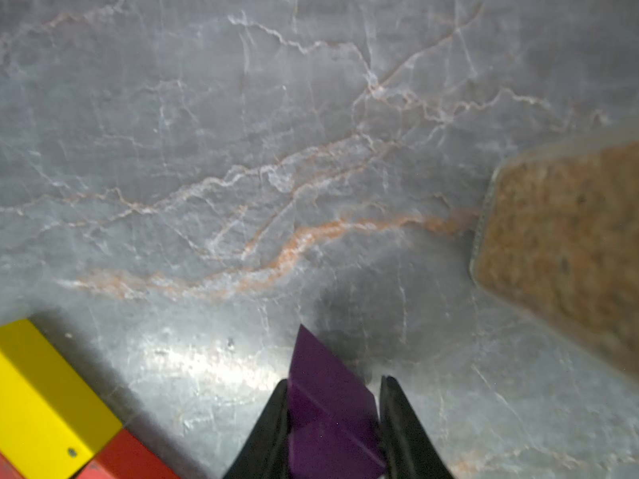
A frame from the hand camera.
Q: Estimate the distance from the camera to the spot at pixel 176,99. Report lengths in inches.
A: 4.2 in
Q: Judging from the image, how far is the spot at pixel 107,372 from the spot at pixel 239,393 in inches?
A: 2.3 in
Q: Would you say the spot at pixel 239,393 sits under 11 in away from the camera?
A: yep
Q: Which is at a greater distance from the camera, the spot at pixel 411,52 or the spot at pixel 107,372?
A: the spot at pixel 107,372
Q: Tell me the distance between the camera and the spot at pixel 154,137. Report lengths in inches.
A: 4.3 in
